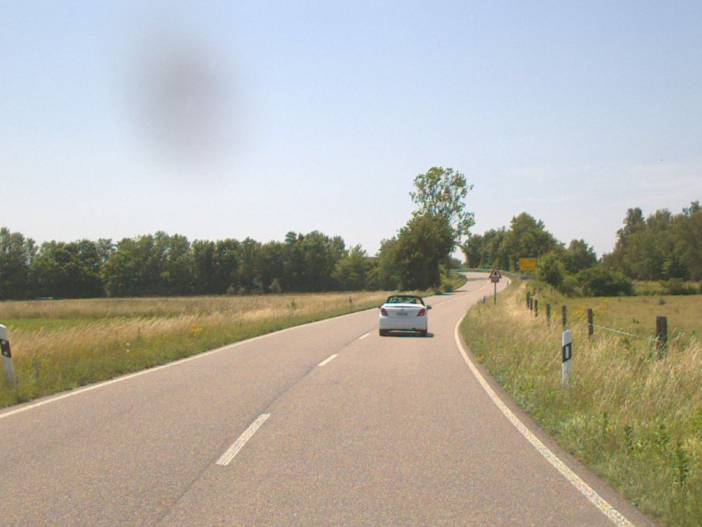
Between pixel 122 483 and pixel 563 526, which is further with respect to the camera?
pixel 122 483

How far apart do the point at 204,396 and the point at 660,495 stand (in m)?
8.55

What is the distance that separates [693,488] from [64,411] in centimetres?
846

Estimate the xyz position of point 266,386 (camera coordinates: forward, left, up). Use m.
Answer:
(16.42, 1.39, -1.93)

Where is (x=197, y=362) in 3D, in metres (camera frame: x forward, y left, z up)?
(21.95, 3.37, -2.07)

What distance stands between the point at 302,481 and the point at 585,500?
7.59 feet

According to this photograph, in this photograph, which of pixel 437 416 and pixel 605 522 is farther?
pixel 437 416

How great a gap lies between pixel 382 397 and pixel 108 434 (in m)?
5.05

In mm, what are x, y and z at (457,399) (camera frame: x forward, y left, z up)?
(14699, -1577, -1913)

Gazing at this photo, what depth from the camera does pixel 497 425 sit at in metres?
12.0

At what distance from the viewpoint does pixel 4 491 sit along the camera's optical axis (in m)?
7.86

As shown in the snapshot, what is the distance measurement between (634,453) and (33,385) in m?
9.16

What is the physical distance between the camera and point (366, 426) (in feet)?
38.8

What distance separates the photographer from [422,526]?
6.69 metres

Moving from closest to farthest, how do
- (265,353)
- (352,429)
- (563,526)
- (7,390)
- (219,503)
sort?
(563,526) → (219,503) → (352,429) → (7,390) → (265,353)

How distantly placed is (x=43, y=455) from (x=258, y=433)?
2478 millimetres

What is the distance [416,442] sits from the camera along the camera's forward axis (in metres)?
10.5

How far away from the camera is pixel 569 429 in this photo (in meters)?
10.8

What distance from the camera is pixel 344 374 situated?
60.9ft

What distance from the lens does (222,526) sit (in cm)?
670

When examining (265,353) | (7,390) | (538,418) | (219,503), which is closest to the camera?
(219,503)

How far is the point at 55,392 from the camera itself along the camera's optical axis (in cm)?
1520

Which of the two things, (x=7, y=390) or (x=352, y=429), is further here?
(x=7, y=390)
